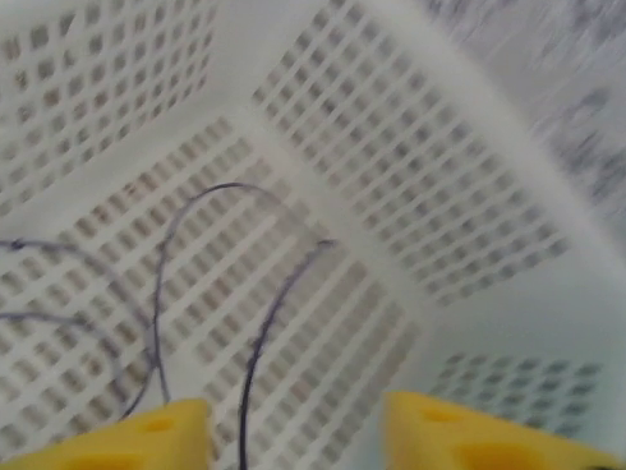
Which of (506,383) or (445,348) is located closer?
(506,383)

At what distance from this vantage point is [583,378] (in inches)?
8.65

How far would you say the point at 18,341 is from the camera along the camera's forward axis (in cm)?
19.6

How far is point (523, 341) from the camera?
25.3 cm

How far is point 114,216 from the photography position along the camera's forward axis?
23.0 centimetres

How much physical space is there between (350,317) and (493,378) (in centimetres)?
7.7

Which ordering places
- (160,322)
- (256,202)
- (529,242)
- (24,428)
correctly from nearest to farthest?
(24,428)
(160,322)
(529,242)
(256,202)

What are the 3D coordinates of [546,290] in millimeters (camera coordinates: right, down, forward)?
(115, 27, 251)

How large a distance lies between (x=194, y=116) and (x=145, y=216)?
60mm

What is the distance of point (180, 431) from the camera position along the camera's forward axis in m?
0.076

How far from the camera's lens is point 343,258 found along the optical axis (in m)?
0.284

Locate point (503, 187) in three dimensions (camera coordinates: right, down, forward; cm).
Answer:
(9.0, -2.3, 24.0)

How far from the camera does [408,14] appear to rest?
0.725 feet

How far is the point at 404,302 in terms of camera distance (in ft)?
0.959

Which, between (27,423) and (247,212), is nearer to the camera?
(27,423)

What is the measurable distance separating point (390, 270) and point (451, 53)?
0.123 m

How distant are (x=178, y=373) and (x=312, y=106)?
0.149 m

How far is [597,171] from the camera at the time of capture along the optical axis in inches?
9.80

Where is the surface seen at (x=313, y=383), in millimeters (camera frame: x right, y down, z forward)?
(0, 75, 251)

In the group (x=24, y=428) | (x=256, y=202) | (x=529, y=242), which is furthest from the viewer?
(x=256, y=202)

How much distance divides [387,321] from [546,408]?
0.091 metres

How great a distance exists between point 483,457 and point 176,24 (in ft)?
0.627

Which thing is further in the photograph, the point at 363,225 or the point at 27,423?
the point at 363,225
